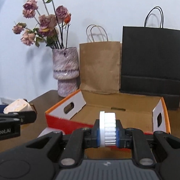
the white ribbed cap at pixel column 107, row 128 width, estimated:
1.4 cm
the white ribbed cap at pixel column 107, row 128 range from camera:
11.0 cm
